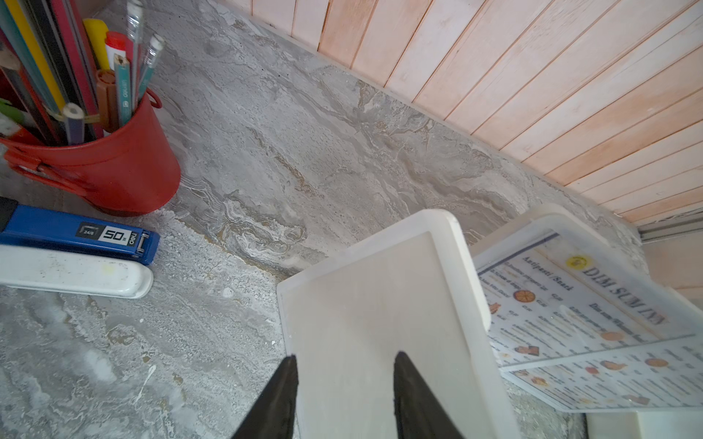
Prompt: If I want the jaws centered on the red pencil cup at <114, 163> vertically in the wrist view, how far up or down do I go in centimeters?
Response: 4.2 centimeters up

Prompt: Lateral shift needed to align the end effector with the blue stapler at <75, 235> in centimeters?
Response: 22.4 centimeters left

Prompt: How deep is the red pencil cup at <114, 163> relative to the fingertips, in the gripper's pointing direction in centimeters?
Response: 12.4 centimeters

Prompt: From the wrist camera, does the red pencil cup at <114, 163> show up left or right of the gripper?
Response: Left

Prompt: find the forward offset of the blue stapler at <75, 235> from the fingertips along the gripper's pointing direction
Measure in centimeters.
Response: 11.7 centimeters

